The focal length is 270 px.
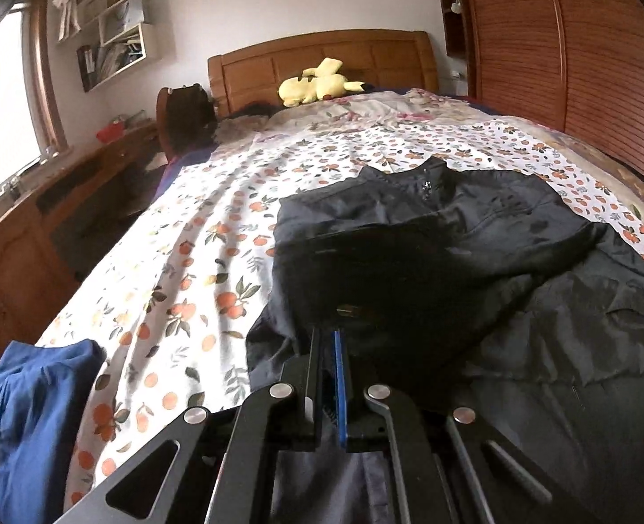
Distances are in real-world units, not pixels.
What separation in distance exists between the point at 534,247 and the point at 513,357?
14.4cm

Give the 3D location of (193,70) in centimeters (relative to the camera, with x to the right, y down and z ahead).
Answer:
(-87.4, -129.9, 136.1)

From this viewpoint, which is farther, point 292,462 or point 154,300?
point 154,300

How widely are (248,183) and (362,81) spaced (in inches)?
53.79

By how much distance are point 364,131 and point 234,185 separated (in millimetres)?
528

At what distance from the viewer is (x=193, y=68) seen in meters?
1.35

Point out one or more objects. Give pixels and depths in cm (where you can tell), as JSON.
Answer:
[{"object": "bedsheet", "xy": [188, 255], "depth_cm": 38.5}, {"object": "plush toy", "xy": [318, 86], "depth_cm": 130.6}, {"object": "garment", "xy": [28, 423]}]

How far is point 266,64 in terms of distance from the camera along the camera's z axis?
1.36 metres

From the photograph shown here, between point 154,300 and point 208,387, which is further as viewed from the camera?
point 154,300

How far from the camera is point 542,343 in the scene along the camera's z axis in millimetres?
165

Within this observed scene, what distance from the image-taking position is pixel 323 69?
1.31m

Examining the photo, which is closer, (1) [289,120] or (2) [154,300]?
(2) [154,300]

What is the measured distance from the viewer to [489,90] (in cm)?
109.4

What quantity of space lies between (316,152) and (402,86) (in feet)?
4.08

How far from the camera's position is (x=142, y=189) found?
3.621ft

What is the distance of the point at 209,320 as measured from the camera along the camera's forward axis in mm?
276

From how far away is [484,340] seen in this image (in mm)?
188

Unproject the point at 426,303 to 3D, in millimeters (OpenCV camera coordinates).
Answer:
(88, 35, 217)
